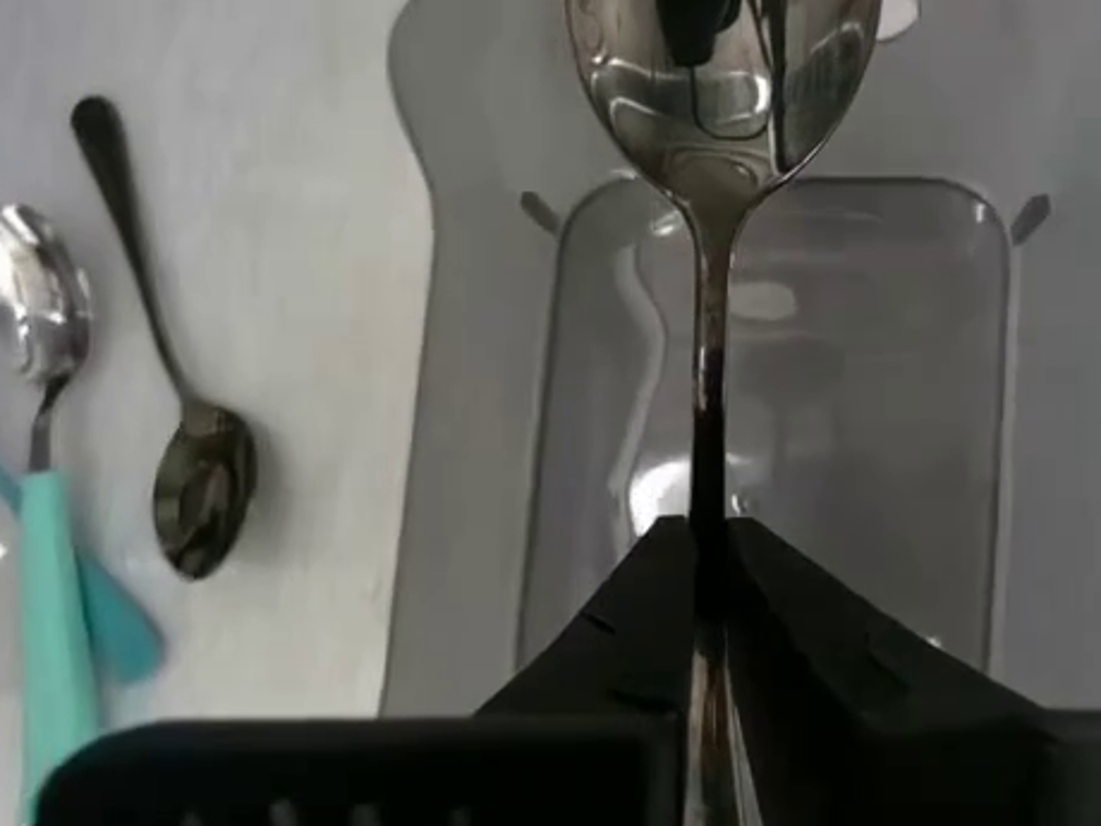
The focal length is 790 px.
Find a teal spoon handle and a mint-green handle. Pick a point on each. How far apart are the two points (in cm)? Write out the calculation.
Teal spoon handle: at (123, 633), depth ≈ 23.7 cm
Mint-green handle: at (61, 726), depth ≈ 23.2 cm
Offset in the image plane ≈ 3.0 cm
Depth offset = 23.7 - 23.2 = 0.5 cm
Total distance = sqrt(offset in the image plane^2 + depth offset^2) = sqrt(3.0^2 + 0.5^2) = 3.0 cm
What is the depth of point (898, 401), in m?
0.198
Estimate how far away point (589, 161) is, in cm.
22.5
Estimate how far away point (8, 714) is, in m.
0.244
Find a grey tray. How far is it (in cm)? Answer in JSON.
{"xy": [965, 384], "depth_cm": 19.5}
